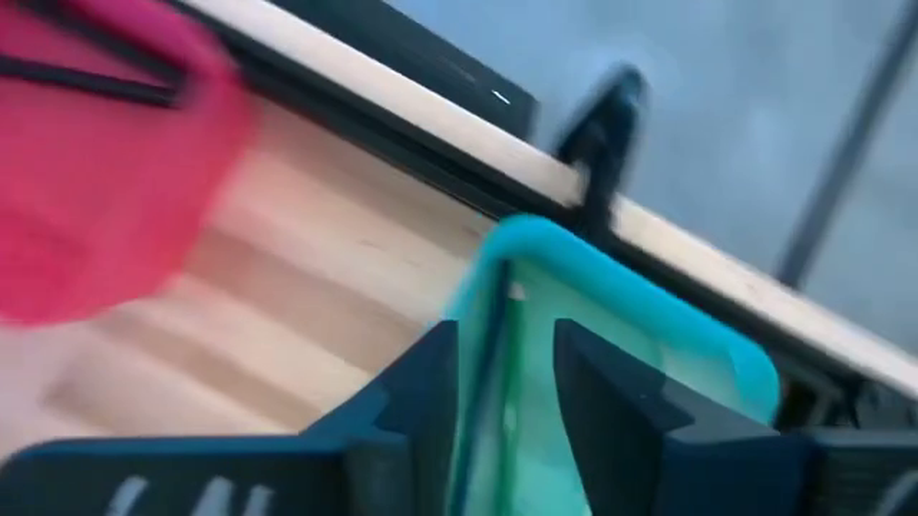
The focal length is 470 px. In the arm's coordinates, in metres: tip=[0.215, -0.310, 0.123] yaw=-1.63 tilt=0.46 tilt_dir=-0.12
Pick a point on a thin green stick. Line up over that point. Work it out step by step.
Thin green stick: pixel (514, 359)
Going straight down, the gripper lands at: (484, 321)
Gap right in the image: about 0.015 m
Gap up in the image: about -0.019 m
Image right, in the arm's axes = (cos(yaw), sin(yaw)) = (cos(-1.63), sin(-1.63)) = (-0.059, -0.998)
Image up, in the arm's axes = (-sin(yaw), cos(yaw)) = (0.998, -0.059)
Move = gap right * image right + gap up * image up = 0.015 * (-0.059, -0.998) + (-0.019) * (0.998, -0.059) = (-0.020, -0.014) m
Goal = tip + move = (0.215, -0.310) + (-0.020, -0.014) = (0.195, -0.324) m
Distance to move = sqrt((-0.020)^2 + (-0.014)^2) = 0.024 m
Lined up before the move (within 0.02 m)? 0.024 >= 0.02, so no
